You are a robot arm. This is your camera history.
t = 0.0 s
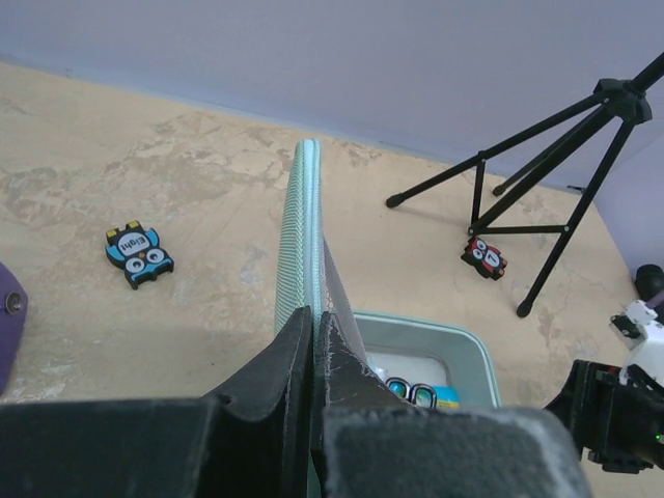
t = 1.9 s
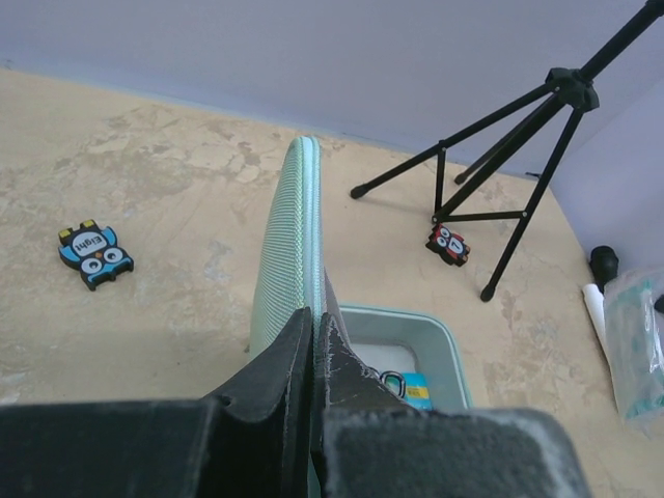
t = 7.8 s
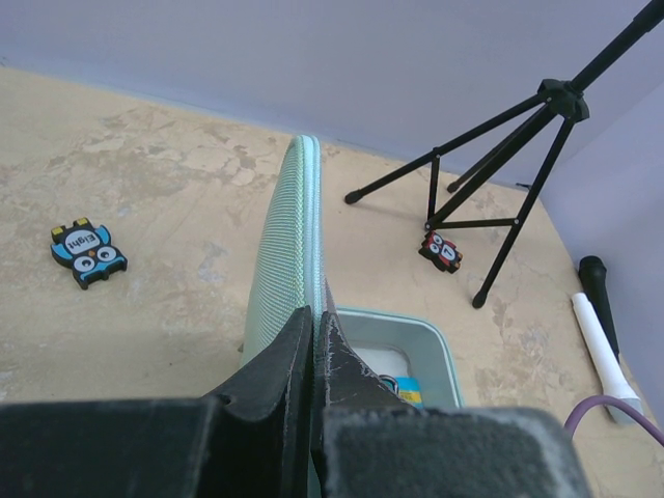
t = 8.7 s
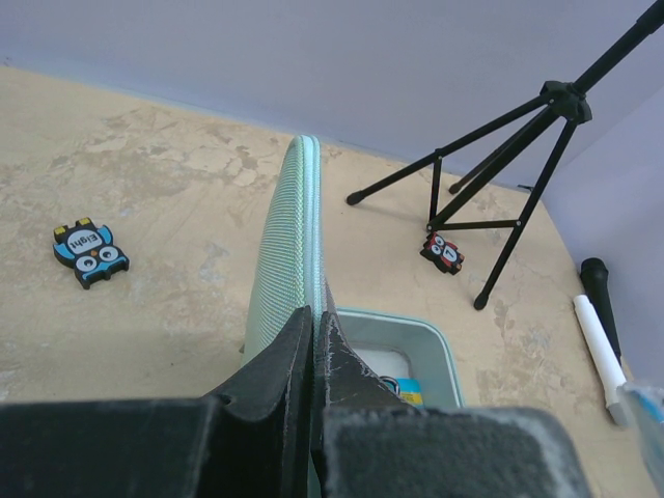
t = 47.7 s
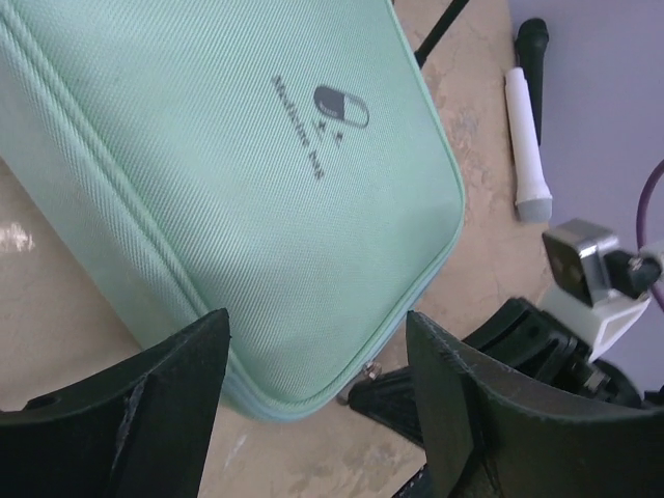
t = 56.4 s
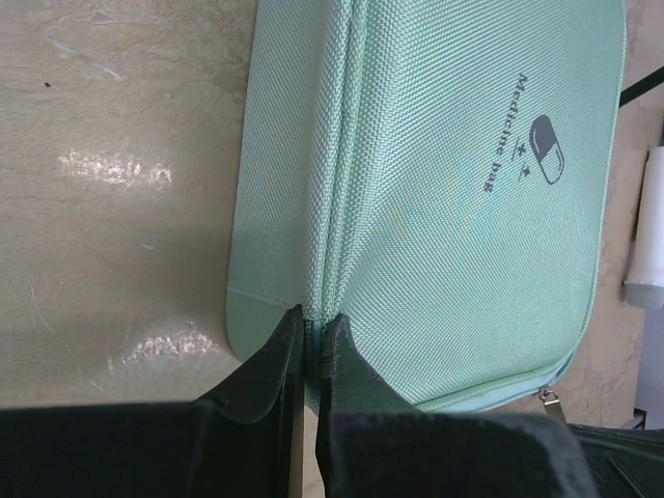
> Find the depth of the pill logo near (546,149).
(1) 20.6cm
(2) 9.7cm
(1)
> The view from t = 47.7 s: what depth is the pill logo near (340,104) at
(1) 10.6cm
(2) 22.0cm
(2)
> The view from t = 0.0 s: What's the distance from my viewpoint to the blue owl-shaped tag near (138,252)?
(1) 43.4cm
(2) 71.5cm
(1)
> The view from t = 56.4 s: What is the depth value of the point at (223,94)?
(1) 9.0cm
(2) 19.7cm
(2)
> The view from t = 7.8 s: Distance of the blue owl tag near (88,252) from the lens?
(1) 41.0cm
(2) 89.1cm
(1)
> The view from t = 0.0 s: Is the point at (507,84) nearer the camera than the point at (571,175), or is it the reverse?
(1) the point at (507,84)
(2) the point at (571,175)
(1)
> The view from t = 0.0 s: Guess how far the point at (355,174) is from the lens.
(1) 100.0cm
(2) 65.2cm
(2)
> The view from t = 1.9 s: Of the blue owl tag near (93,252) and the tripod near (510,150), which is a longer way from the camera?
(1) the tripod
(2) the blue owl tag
(1)
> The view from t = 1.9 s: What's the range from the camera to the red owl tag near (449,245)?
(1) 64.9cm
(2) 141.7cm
(1)
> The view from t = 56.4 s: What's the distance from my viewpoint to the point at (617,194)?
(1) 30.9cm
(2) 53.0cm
(2)
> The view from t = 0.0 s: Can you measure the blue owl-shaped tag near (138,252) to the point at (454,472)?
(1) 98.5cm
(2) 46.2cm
(2)
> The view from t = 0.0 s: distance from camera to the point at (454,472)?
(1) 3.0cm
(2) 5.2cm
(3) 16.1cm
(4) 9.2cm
(1)
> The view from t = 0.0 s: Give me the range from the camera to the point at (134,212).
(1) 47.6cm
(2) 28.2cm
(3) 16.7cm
(1)
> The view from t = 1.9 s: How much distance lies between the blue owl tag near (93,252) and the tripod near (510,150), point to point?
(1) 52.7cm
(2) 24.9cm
(1)
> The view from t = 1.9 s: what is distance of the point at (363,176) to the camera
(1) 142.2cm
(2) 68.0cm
(2)
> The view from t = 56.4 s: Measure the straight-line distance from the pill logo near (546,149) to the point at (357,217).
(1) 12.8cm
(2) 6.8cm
(1)
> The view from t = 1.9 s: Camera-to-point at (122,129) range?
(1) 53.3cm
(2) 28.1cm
(1)
